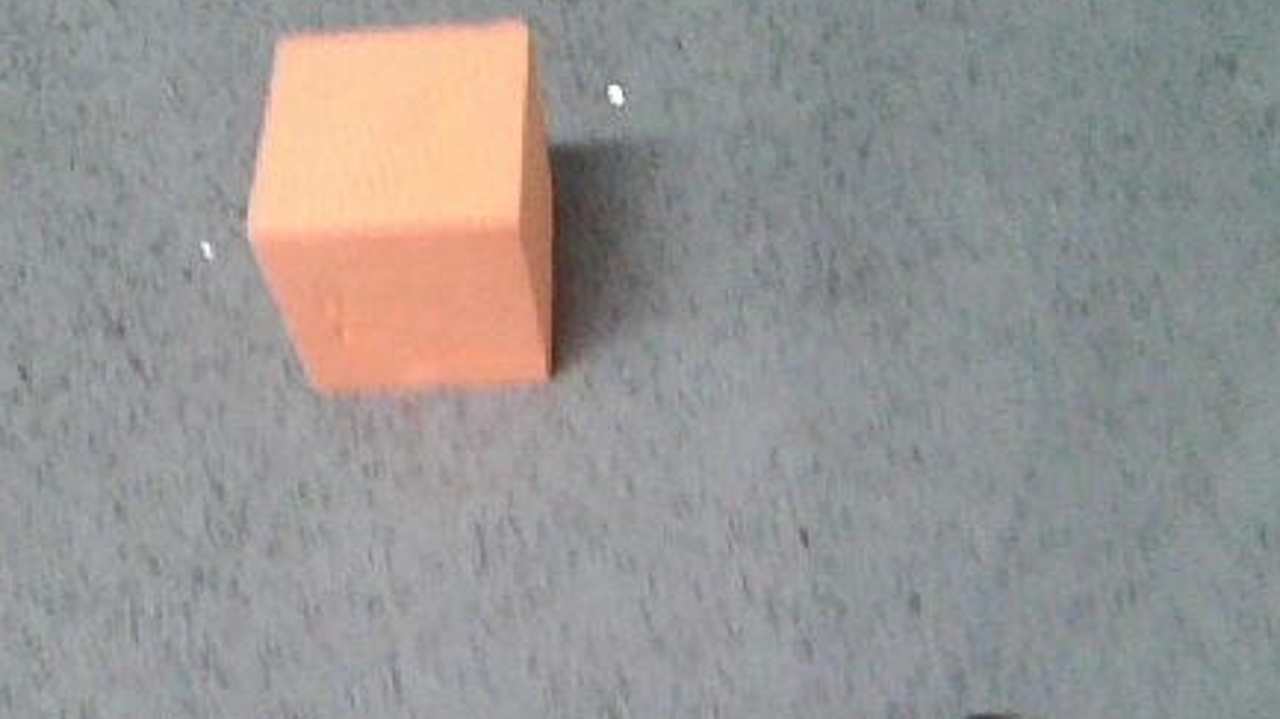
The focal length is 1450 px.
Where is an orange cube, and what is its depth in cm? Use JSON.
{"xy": [402, 213], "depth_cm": 31.0}
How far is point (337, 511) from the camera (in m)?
0.346
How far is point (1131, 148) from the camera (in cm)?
36.9
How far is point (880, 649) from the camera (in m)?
0.308
